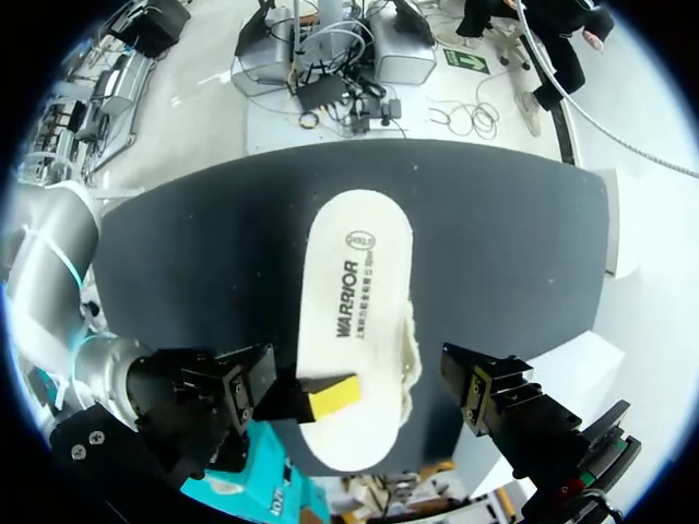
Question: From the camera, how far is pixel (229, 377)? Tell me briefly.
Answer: Roughly 6.4cm.

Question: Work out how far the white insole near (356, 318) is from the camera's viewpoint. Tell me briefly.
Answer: Its depth is about 14.5cm.

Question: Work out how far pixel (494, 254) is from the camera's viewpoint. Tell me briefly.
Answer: I'd say 27.9cm.

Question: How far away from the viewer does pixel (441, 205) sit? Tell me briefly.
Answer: I'd say 26.2cm.

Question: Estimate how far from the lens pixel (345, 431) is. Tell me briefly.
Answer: Somewhere near 15.4cm.

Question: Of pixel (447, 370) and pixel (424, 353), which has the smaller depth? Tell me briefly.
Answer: Pixel (447, 370), it seems.

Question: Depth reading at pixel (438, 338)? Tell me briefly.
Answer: It's about 30.4cm away.

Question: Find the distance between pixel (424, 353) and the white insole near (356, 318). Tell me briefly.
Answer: It's about 21.3cm.

